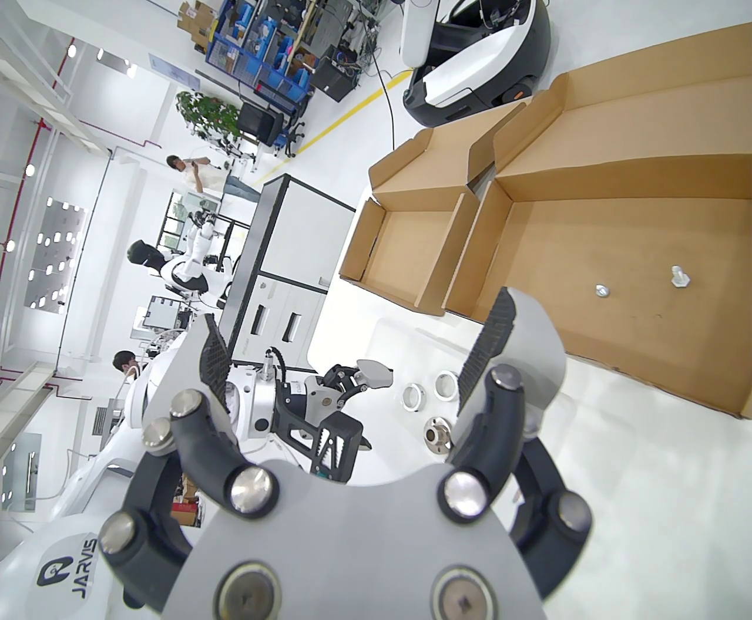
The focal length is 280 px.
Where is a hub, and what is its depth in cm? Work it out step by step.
Pixel: (437, 435)
Edge pixels: (436, 454), (438, 416)
Apparent size = sqrt((438 - 436)**2 + (454 - 416)**2) = 38 px
Real size ~ 5.7 cm
Distance = focal length * real size / apparent size = 280 * 5.7 / 38 = 42.0 cm
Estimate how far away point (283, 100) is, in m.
4.24
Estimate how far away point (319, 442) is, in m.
0.26
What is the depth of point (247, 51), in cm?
392.0
